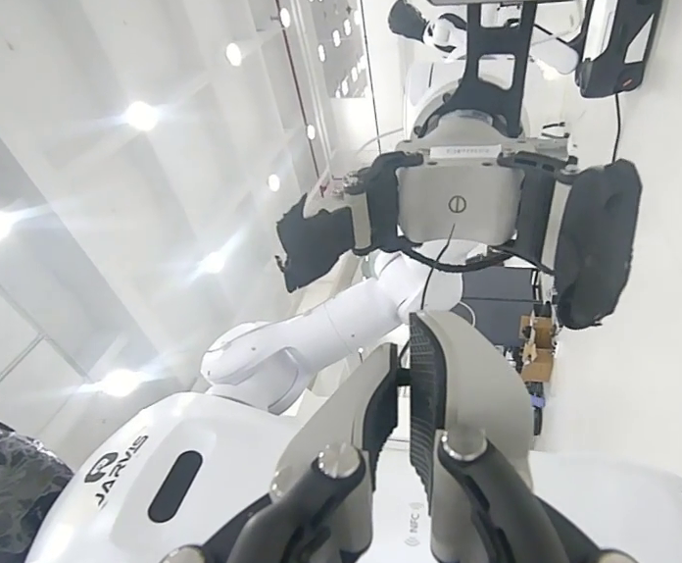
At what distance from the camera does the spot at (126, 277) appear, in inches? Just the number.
206.3
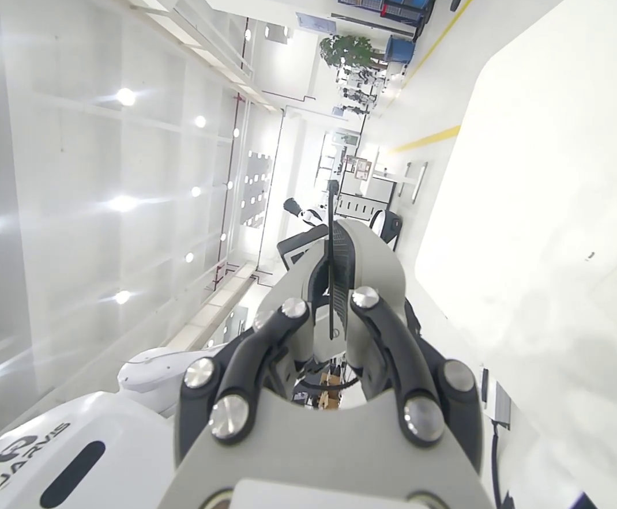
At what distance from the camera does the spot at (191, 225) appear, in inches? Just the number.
264.7
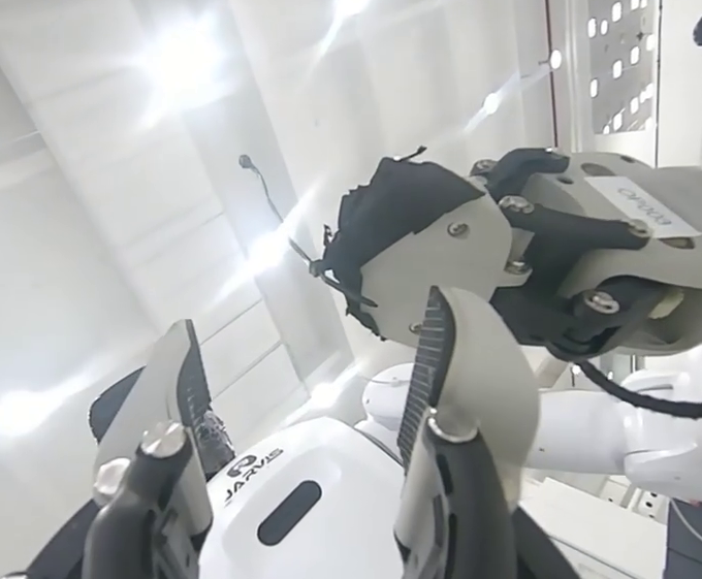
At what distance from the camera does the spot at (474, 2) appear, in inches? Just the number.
194.9
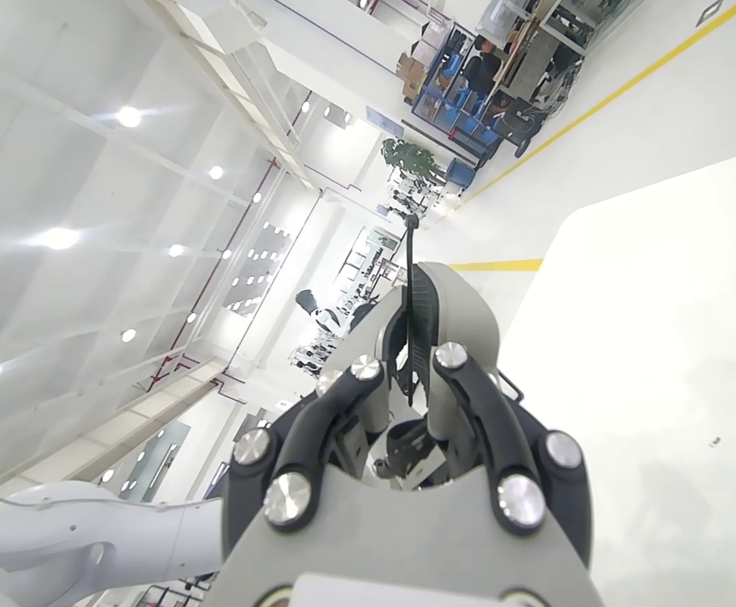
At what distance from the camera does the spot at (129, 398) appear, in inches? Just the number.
276.2
